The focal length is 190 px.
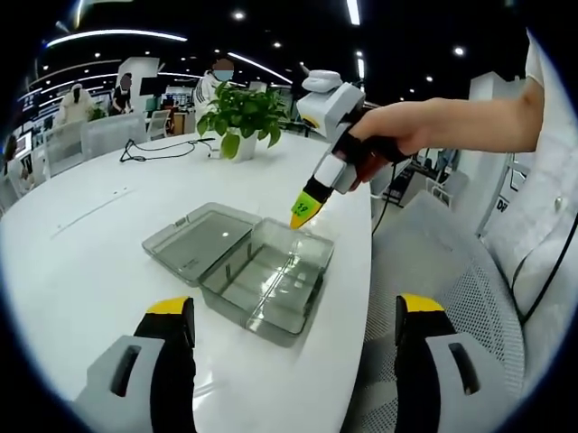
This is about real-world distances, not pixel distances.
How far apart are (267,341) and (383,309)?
0.166 metres

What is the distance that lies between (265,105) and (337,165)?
1.779 ft

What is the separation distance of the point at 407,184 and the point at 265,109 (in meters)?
2.751

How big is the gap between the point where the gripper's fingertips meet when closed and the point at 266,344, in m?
0.097

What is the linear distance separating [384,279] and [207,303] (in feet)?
0.873

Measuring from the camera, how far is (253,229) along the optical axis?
0.265m

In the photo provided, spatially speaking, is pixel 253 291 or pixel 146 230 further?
pixel 146 230

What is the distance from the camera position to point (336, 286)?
25.6 centimetres

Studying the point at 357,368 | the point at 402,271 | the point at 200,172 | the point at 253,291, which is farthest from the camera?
the point at 200,172

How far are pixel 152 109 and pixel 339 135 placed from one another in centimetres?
386.6

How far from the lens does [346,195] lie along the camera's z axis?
58.1 centimetres

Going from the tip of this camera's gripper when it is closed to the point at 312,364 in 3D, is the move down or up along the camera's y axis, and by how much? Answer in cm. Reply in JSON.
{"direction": "down", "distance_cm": 9.6}

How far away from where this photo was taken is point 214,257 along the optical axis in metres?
0.221

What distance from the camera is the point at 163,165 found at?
524mm

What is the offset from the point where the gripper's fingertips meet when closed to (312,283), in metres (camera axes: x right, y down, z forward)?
(0.024, 0.037, 0.137)

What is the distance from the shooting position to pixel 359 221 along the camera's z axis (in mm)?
444

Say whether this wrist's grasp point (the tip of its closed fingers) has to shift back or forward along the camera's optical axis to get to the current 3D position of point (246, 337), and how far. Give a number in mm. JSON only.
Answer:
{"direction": "forward", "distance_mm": 50}

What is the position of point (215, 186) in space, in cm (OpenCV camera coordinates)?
(-20.0, -7.4, 45.6)

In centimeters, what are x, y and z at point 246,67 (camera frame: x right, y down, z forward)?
(-135.8, -426.0, 412.2)

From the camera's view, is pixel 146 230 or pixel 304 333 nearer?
pixel 304 333

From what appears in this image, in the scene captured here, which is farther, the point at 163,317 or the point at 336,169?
the point at 336,169

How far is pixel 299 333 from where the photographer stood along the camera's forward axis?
5.55 inches

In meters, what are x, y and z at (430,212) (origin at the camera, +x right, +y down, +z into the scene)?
(0.244, -0.005, 0.276)

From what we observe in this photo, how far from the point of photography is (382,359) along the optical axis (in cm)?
15.7

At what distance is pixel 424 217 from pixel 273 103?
23.64 inches

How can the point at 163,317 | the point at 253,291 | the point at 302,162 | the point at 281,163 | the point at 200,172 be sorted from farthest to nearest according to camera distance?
the point at 302,162, the point at 281,163, the point at 200,172, the point at 253,291, the point at 163,317

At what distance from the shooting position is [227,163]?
0.627m
